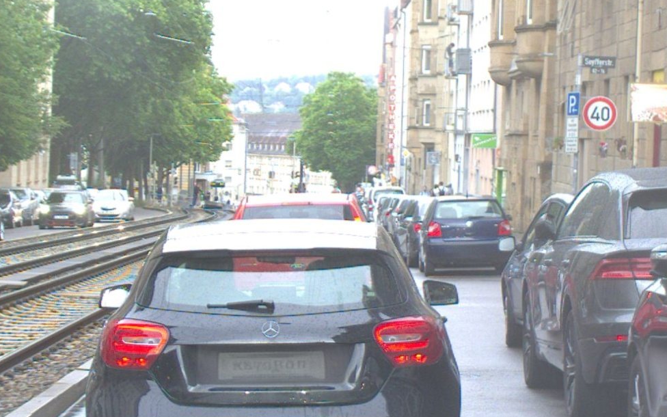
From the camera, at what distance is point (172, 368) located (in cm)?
1036

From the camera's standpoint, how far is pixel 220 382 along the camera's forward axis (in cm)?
1040

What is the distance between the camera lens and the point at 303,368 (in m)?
10.3

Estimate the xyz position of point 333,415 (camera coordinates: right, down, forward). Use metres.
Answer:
(0.00, 0.90, 10.30)

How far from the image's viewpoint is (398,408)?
10314 millimetres

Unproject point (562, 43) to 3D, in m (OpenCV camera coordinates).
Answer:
(6.97, -4.99, 71.65)

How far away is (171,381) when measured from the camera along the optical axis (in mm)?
10394

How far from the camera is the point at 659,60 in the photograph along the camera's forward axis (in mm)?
48915

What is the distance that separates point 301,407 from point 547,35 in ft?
205

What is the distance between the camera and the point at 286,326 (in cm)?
1034

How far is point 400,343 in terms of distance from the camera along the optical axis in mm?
10407

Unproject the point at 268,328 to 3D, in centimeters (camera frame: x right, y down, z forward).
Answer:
(-29, 53, 1044)

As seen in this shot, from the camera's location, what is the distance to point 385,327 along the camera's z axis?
34.0ft
